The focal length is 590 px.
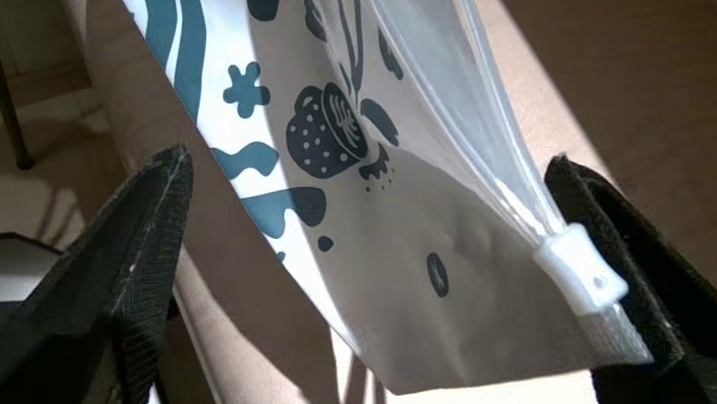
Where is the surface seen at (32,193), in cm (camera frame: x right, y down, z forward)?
(-54.7, -1.4, 95.6)

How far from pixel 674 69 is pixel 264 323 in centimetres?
28.4

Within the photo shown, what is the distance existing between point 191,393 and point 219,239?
2.466 feet

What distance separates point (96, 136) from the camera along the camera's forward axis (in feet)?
3.337

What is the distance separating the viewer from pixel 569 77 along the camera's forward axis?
1.086 ft

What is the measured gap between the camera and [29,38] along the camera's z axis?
104.9cm

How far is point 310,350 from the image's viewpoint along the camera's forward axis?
0.783 ft

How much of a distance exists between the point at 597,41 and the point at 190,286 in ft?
0.870

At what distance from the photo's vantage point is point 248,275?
0.804 ft

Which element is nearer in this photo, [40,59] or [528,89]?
[528,89]

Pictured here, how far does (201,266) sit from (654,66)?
0.925 feet

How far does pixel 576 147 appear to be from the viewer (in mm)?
313

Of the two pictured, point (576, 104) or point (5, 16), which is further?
point (5, 16)

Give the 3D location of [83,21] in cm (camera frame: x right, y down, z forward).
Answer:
(-13.6, -8.9, 28.2)

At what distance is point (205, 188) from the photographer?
0.254 metres

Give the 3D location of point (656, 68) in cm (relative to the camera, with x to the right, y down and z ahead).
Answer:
(17.4, -7.9, 35.3)

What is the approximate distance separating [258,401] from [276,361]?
0.054ft

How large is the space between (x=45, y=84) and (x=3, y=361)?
3.679 feet

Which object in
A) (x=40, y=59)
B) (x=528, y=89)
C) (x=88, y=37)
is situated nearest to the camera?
(x=88, y=37)

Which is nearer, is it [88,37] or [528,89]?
[88,37]

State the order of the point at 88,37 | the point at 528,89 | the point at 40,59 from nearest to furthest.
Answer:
the point at 88,37
the point at 528,89
the point at 40,59

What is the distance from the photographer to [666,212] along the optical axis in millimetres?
315

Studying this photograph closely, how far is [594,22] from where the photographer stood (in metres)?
0.353
